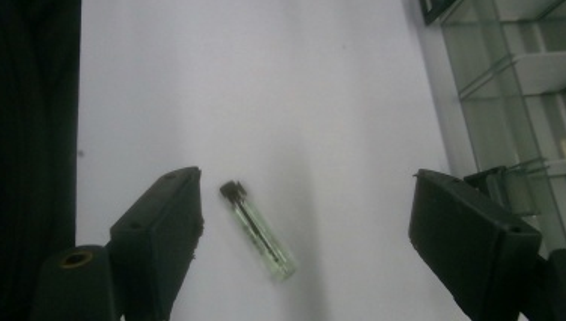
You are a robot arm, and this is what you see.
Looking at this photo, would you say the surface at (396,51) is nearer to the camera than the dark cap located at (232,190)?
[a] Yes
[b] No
b

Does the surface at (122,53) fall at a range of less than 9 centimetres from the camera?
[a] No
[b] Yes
a

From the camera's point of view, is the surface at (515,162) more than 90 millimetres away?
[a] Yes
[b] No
a

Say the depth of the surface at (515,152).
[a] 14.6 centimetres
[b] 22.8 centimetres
a

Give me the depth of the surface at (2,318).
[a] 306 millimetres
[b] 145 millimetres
b

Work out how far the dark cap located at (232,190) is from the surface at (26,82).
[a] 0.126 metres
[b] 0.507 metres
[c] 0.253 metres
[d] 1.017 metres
a

